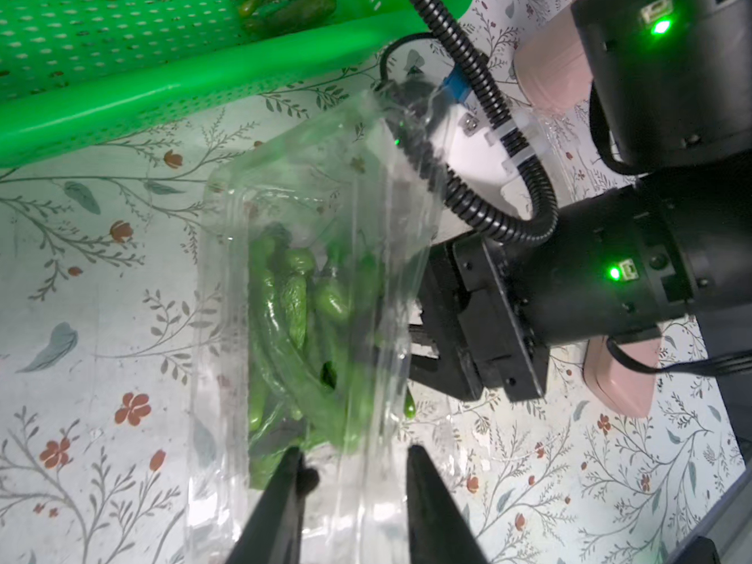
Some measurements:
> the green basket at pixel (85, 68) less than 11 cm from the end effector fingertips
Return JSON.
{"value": false}
